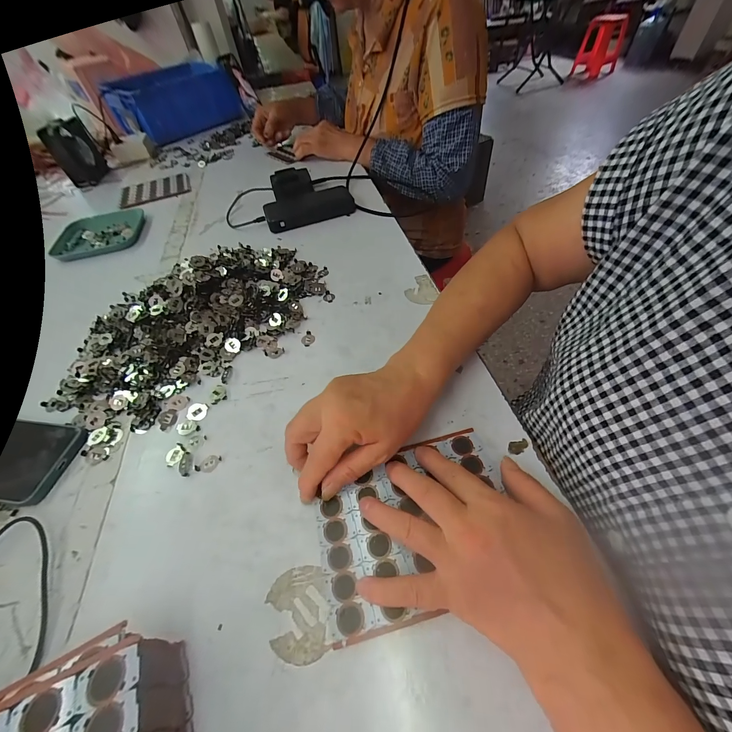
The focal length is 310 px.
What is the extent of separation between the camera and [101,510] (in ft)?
0.88

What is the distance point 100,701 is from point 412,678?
165 mm

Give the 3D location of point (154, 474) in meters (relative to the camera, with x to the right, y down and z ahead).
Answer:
(-0.193, 0.099, 0.285)

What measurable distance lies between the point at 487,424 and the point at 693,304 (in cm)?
16.3

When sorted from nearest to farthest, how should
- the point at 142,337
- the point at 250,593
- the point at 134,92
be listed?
the point at 250,593 → the point at 142,337 → the point at 134,92

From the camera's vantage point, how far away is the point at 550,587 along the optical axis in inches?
6.61

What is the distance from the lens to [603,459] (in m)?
0.19

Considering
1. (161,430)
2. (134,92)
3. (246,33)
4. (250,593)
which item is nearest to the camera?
(250,593)

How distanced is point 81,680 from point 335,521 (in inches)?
6.02

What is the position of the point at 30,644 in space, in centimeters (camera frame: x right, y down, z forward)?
(-23.2, 19.3, 21.5)

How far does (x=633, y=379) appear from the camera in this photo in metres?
0.18

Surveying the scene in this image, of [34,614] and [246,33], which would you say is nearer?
[34,614]

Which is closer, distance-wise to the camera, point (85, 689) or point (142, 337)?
point (85, 689)

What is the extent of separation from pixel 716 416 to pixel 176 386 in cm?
42.1

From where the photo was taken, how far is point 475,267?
31.2 centimetres

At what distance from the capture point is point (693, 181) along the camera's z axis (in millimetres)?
170

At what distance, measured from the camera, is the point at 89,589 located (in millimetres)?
233

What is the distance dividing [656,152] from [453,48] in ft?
1.59

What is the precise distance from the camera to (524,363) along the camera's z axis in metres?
1.26

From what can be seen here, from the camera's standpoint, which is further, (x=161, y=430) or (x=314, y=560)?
(x=161, y=430)

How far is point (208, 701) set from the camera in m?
0.19

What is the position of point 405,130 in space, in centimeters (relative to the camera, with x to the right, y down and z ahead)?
(7.9, -47.3, 62.6)

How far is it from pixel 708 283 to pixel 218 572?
35.0 cm
